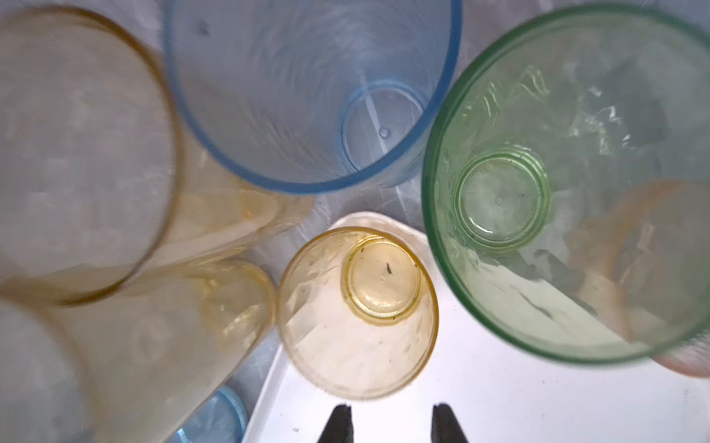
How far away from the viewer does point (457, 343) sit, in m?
~0.220 m.
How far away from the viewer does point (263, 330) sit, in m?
~0.241 m.
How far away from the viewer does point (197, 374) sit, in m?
~0.166 m.
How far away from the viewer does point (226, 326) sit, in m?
~0.193 m.
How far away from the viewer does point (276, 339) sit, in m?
~0.254 m.
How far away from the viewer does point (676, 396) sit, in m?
~0.187 m.
